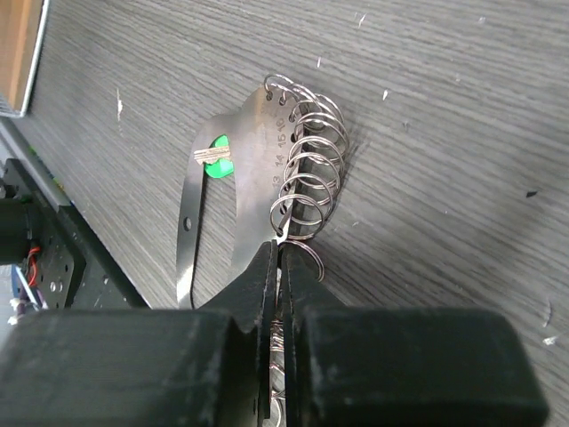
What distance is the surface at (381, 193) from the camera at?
12.9 centimetres

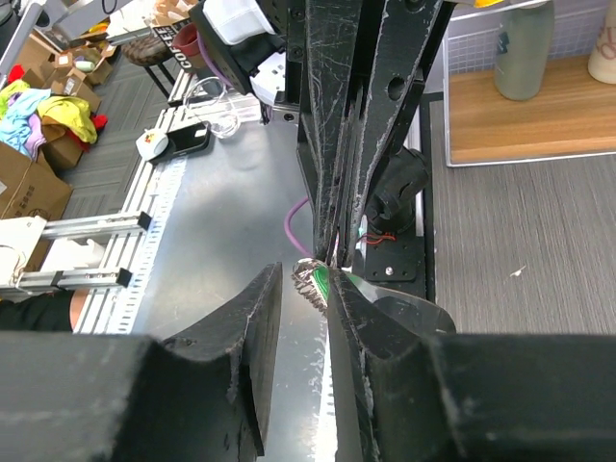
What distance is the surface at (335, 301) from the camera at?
10.6 centimetres

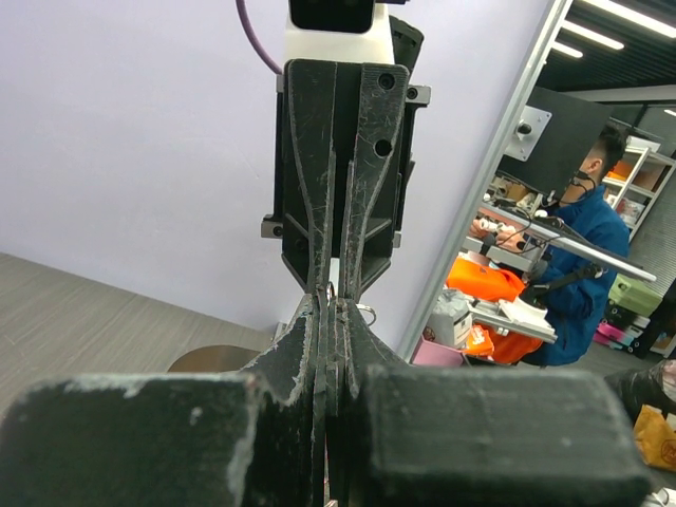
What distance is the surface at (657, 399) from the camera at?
262.8 centimetres

